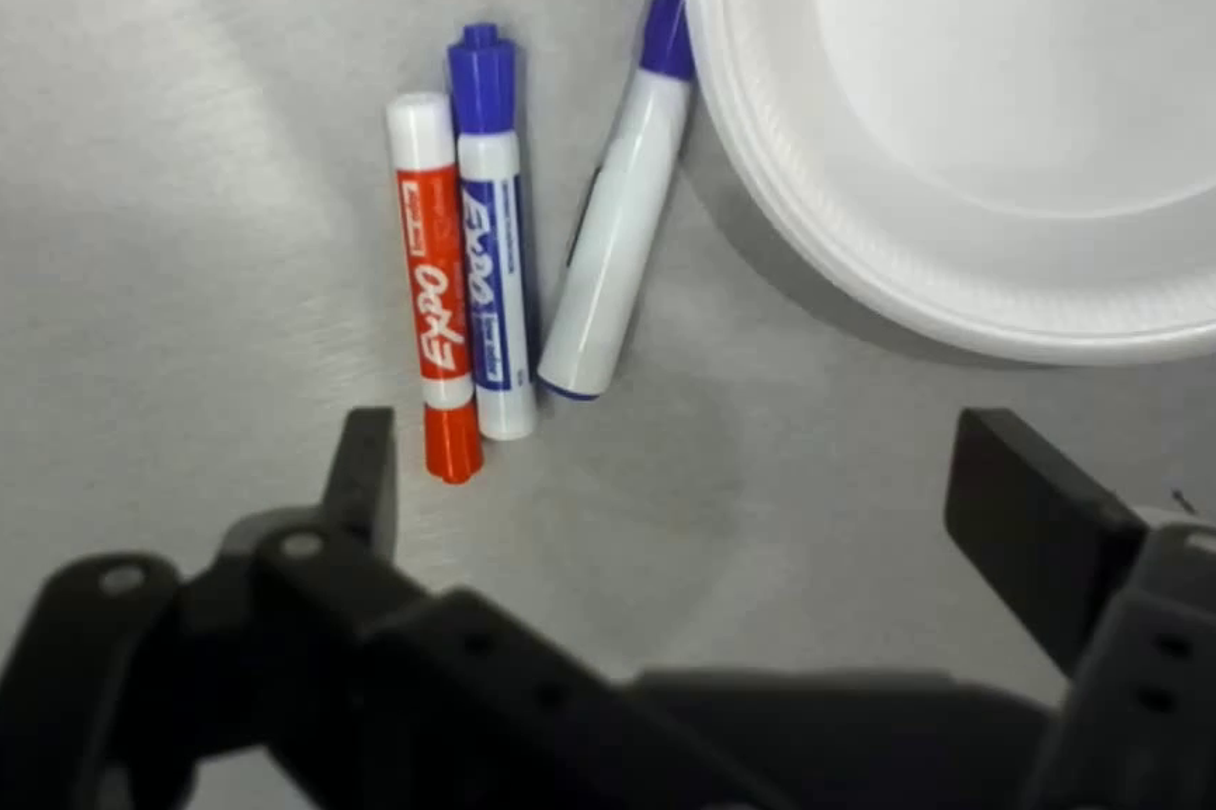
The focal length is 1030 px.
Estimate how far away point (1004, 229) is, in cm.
28.3
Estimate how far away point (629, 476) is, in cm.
33.7
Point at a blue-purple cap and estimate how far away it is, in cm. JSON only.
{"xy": [480, 59], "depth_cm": 26.8}
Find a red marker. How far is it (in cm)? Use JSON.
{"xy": [417, 115], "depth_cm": 27.9}
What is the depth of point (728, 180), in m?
0.297
